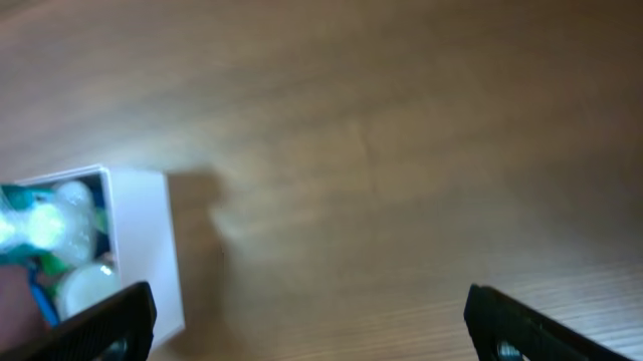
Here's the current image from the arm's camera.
Query: How far should the hand move laterally to line up with the box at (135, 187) in cm? Format: JSON Positive means right.
Result: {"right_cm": -19.8}
Query: What is the remaining forward travel for the fingers to reach the box in cm? Format: JSON
Result: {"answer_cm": 23.9}
